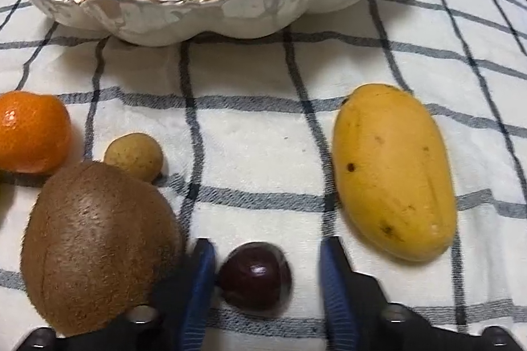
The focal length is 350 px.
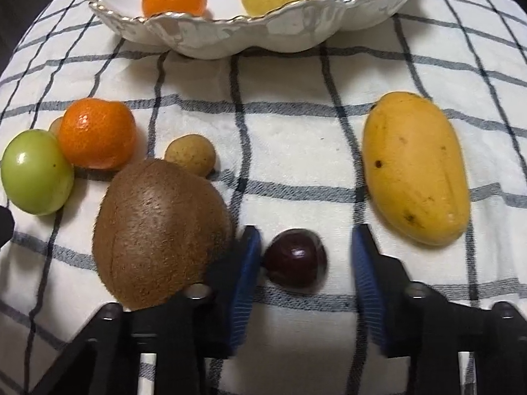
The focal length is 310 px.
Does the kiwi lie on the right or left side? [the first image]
Left
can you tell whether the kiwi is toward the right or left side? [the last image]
Left
